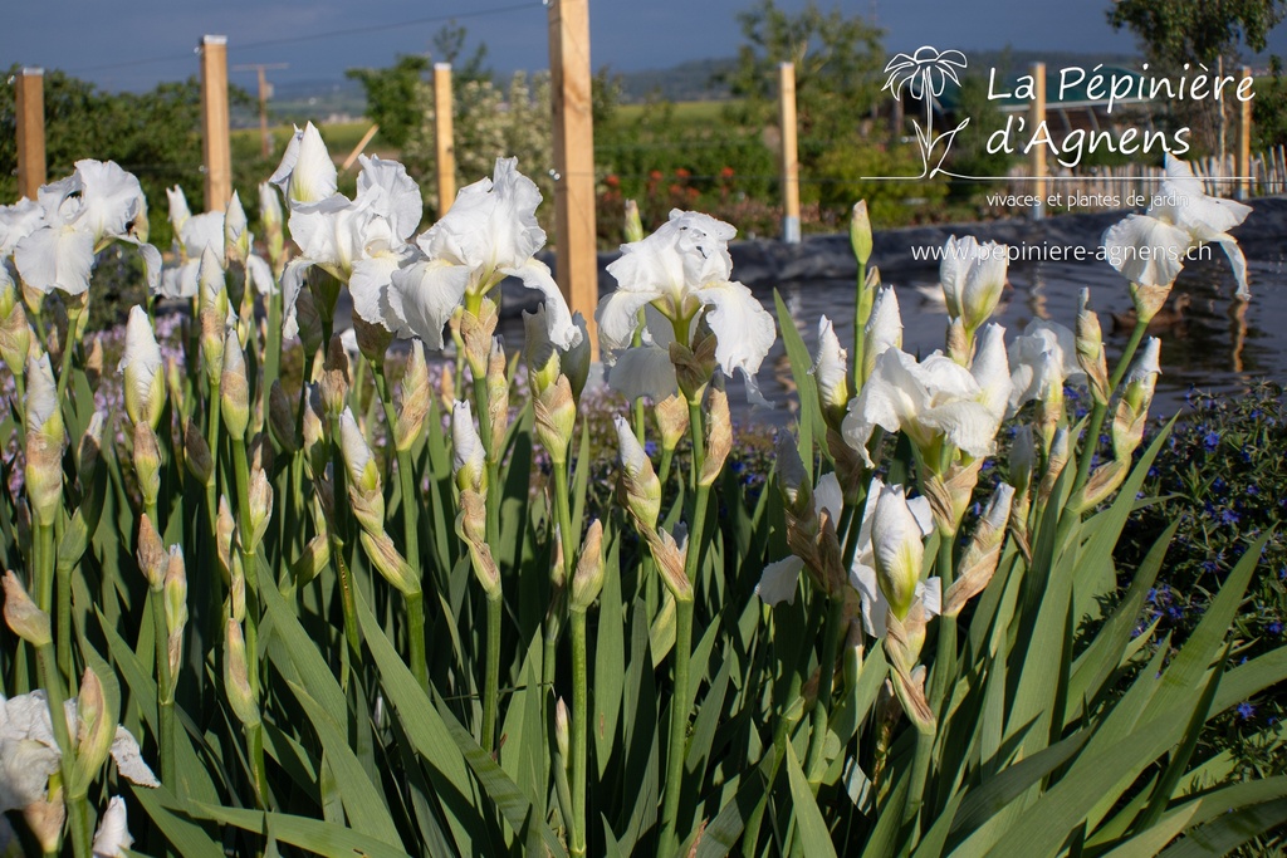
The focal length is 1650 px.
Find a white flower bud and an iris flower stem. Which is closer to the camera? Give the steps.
White flower bud: pixel (898, 549), depth ≈ 114.2 cm
Iris flower stem: pixel (251, 621), depth ≈ 128.3 cm
Depths: 114.2 < 128.3
Answer: white flower bud
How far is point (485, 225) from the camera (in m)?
1.228
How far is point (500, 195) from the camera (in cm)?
123.7
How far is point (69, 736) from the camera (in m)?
1.176
